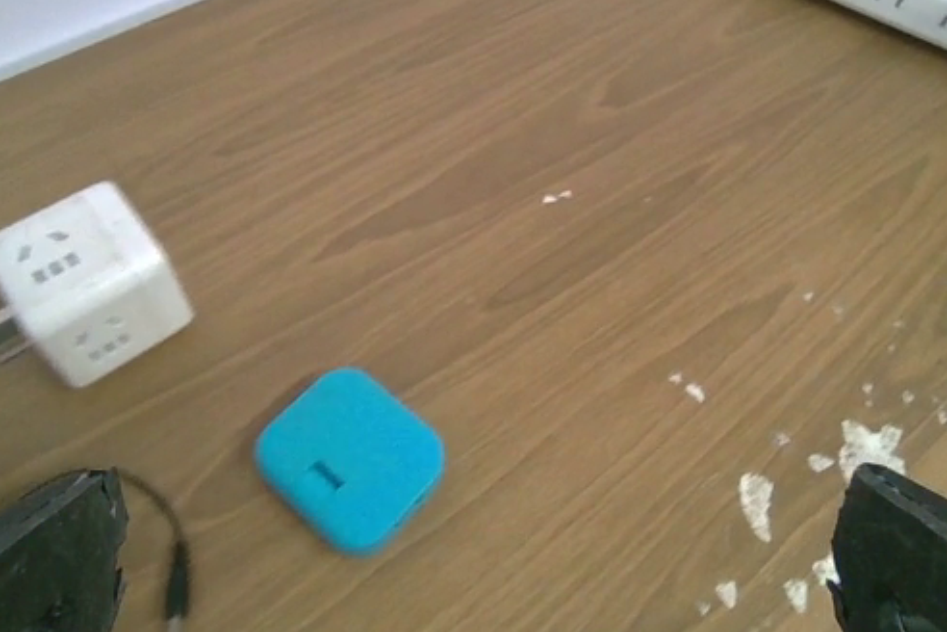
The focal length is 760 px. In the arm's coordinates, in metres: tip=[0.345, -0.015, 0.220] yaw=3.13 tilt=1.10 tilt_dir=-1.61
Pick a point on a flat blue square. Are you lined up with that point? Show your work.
Flat blue square: pixel (351, 457)
Going straight down, the gripper lands: below the picture
Error right in the picture ≈ -0.040 m
Error up in the picture ≈ 0.085 m
Picture right, in the arm's axes = (cos(yaw), sin(yaw)) = (cos(3.13), sin(3.13)) = (-1.000, 0.012)
Picture up, in the arm's axes = (-sin(yaw), cos(yaw)) = (-0.012, -1.000)
Move = error right × picture right + error up × picture up = -0.040 × (-1.000, 0.012) + 0.085 × (-0.012, -1.000) = (0.039, -0.085) m
Goal = tip + move = (0.345, -0.015) + (0.039, -0.085) = (0.384, -0.100) m
Length of the move = √(0.039² + (-0.085)²) = 0.094 m
Lined up (within 0.02 m)? 0.094 ≥ 0.02, so no
